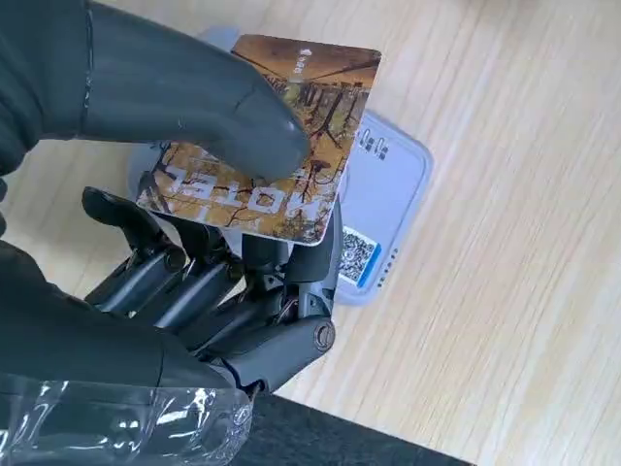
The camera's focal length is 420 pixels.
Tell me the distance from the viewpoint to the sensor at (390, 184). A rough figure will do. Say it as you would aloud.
one hundred ninety-eight millimetres
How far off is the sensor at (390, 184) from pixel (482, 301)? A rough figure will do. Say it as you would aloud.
one hundred eight millimetres
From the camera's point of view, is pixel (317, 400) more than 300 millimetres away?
no
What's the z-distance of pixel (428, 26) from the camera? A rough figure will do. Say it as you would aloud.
two hundred thirty-one millimetres
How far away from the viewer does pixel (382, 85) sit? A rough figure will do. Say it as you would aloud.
two hundred twenty-five millimetres
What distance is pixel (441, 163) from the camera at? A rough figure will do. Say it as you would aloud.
two hundred thirty-nine millimetres
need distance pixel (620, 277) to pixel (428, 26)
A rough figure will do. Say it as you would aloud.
two hundred nine millimetres
